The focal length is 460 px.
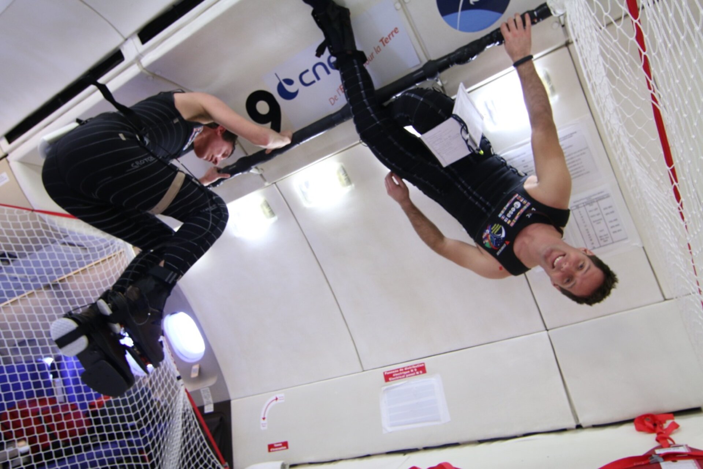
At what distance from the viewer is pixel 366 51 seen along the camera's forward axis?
236cm

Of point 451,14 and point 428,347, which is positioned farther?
point 428,347

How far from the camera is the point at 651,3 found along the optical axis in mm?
1341

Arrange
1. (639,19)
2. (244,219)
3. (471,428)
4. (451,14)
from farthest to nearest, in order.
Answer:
1. (244,219)
2. (471,428)
3. (451,14)
4. (639,19)

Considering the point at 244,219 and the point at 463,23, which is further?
the point at 244,219

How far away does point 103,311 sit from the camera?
189 cm

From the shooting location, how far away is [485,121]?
2.41 meters

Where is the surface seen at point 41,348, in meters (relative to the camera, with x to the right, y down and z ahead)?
(-1.90, 0.70, 2.81)

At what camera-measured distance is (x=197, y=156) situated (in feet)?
8.68

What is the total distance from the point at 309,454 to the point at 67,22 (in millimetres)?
2867

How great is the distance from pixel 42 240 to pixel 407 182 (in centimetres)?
232

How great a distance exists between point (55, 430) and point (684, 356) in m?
3.41

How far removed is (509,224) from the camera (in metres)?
2.11

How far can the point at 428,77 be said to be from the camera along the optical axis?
7.47 feet

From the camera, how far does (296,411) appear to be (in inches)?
124

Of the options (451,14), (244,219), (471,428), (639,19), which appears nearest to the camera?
(639,19)

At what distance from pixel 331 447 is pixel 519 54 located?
8.33ft

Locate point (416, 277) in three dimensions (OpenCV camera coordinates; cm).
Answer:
(40, 26, 281)

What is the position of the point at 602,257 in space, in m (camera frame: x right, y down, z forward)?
(1.27, 0.11, 2.32)

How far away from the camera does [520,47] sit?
2027 mm

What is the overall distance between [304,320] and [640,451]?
79.4 inches

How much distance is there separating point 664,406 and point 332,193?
6.76ft
